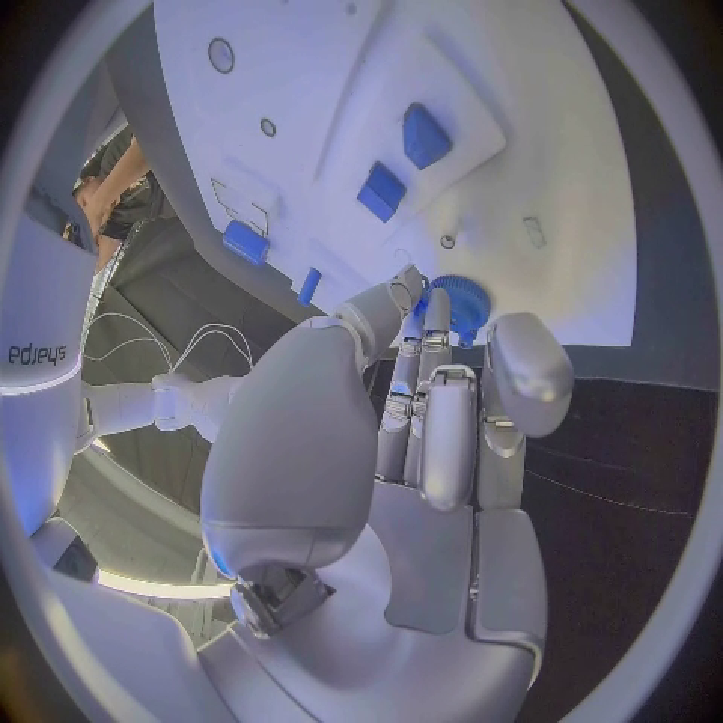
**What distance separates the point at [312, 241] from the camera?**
The camera is separated from the point at [312, 241] by 0.204 m.

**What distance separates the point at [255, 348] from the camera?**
The camera is separated from the point at [255, 348] by 1.123 m.

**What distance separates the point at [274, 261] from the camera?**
The camera is separated from the point at [274, 261] by 0.297 m.

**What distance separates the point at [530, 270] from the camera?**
The camera is separated from the point at [530, 270] by 0.108 m.

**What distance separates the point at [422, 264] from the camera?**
The camera is separated from the point at [422, 264] by 0.166 m.

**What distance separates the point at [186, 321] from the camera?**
The camera is separated from the point at [186, 321] by 0.956 m.

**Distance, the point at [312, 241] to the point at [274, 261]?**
The distance of the point at [312, 241] from the point at [274, 261] is about 0.132 m.

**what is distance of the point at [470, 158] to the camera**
Measured from the camera, the point at [470, 158] is 0.070 m away.

